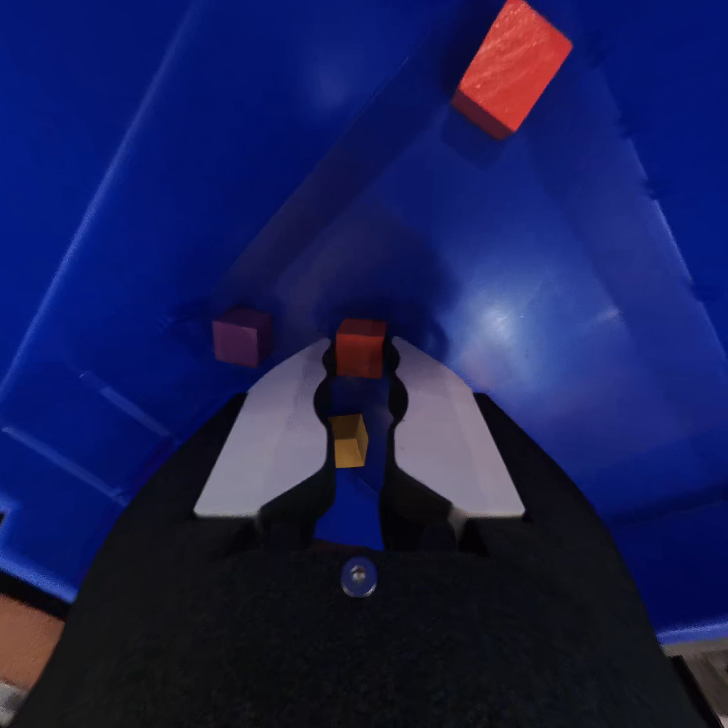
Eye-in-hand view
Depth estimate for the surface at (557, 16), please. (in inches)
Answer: Roughly 3 inches from the viewpoint.
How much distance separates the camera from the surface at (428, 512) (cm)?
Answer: Its depth is about 7 centimeters.
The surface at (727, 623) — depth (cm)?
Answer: The surface at (727, 623) sits about 14 centimeters away.
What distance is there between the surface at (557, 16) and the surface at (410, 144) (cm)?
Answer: 5 centimeters or so.
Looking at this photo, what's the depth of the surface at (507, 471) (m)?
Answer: It's roughly 0.07 meters from the lens.
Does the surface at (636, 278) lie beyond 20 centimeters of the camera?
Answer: Nope
